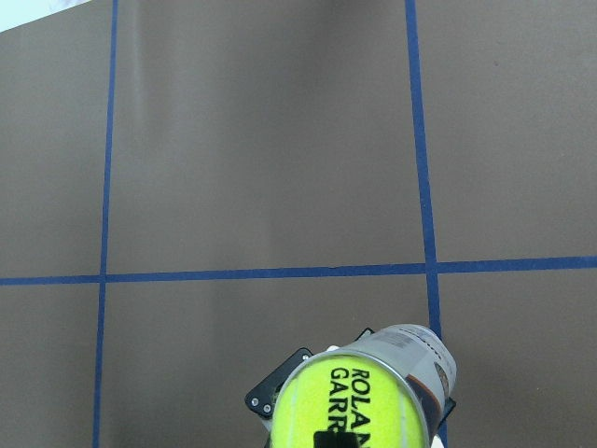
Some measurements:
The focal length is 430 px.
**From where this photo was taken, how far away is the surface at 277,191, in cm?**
46.9 centimeters

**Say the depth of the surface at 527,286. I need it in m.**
0.369 meters

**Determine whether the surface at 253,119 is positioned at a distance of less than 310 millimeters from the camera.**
no

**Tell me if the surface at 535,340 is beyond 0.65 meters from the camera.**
no

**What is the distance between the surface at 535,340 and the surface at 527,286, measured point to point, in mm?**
45 millimeters

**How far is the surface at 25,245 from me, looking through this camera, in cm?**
60.6 centimeters

